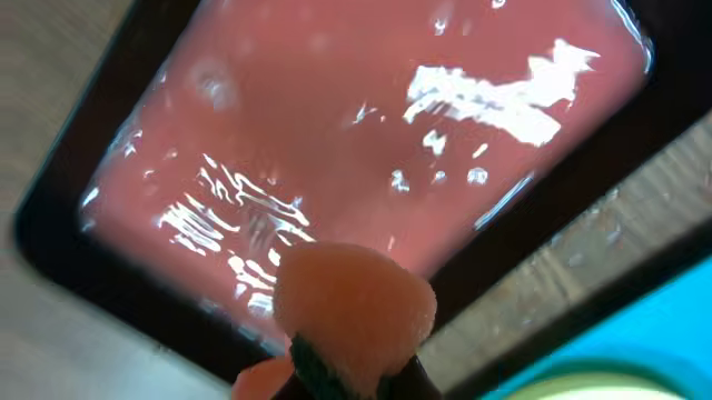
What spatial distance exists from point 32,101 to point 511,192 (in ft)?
0.81

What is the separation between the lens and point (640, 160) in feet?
0.48

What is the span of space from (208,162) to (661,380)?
314mm

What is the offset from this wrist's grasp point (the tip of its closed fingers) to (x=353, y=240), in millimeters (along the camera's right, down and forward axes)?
(-1, -12, 104)

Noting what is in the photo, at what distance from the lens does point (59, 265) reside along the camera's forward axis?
0.596 ft

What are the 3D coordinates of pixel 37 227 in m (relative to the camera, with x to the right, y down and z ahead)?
(-0.154, 0.013, 0.172)

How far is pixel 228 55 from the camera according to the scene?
164mm

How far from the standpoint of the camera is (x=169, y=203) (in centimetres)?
19.3

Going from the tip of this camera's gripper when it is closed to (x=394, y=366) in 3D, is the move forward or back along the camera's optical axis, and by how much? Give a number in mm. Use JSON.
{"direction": "back", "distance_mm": 31}

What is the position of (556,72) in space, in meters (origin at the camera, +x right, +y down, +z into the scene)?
(0.091, -0.058, 0.163)

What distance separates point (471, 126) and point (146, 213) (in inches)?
6.94

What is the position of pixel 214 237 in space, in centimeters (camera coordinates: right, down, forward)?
(-8.0, 2.0, 20.1)

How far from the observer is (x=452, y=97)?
0.17m

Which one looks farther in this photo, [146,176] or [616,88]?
[146,176]

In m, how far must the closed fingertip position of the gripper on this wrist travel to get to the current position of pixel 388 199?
0.10

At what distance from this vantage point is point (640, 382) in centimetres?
23.0

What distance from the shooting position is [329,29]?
0.16m

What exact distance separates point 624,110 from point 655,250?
92 millimetres

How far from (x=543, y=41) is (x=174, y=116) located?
17.4 centimetres

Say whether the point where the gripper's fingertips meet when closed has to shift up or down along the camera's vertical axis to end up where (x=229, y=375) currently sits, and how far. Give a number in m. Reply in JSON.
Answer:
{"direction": "down", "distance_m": 0.065}

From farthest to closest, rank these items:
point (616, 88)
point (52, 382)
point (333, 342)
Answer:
point (52, 382) → point (616, 88) → point (333, 342)

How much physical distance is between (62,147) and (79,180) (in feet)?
0.11

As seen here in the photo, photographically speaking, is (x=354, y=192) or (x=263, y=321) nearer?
(x=354, y=192)

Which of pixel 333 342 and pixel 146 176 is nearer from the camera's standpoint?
pixel 333 342

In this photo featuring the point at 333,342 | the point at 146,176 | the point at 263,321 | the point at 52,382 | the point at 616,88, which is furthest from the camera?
the point at 52,382

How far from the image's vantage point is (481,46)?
6.29 inches

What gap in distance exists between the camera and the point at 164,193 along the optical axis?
19.1cm
